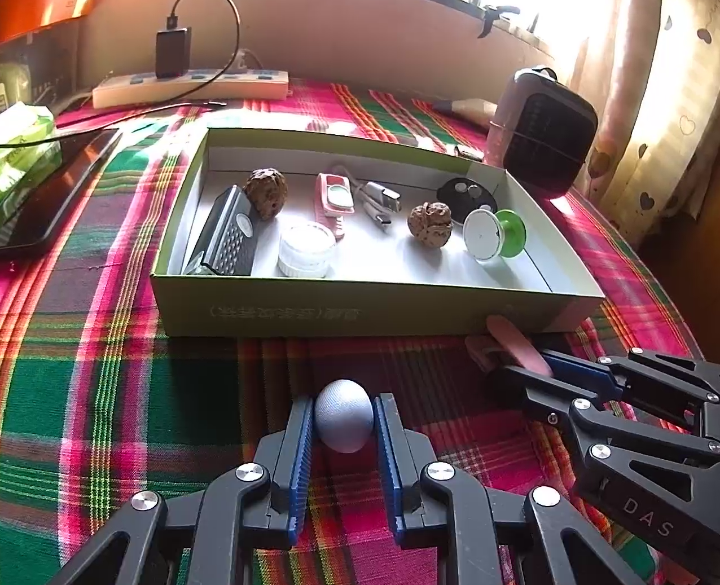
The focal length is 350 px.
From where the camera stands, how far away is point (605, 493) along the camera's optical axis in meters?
0.070

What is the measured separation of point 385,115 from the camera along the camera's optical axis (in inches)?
16.29

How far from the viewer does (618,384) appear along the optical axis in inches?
4.80

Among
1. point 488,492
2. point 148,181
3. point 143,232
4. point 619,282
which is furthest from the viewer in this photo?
point 619,282

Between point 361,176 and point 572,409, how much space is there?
8.28 inches

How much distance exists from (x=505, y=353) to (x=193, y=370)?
0.141 meters

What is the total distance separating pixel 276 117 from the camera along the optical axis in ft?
1.046

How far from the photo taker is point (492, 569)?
0.146ft

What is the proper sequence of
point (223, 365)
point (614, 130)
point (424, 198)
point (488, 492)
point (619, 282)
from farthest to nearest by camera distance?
point (614, 130), point (619, 282), point (424, 198), point (223, 365), point (488, 492)

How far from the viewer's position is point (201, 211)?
18.8cm

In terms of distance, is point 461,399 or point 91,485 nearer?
point 91,485

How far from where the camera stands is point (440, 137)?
40.6 cm

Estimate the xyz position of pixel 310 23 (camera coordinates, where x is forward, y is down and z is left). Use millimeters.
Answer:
(432, -433, 71)

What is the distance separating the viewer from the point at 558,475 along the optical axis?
129 mm

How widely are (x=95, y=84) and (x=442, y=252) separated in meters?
0.610

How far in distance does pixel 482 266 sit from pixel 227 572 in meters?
0.215

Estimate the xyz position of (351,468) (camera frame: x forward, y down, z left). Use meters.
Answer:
(0.116, 0.064, 0.003)

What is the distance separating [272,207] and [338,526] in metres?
0.158

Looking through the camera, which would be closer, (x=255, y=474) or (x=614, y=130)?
(x=255, y=474)

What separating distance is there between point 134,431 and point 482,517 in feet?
0.387

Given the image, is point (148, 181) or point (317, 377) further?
point (148, 181)

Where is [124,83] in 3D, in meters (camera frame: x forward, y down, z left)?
(0.301, -0.269, 0.286)

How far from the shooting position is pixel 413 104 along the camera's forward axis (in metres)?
0.511
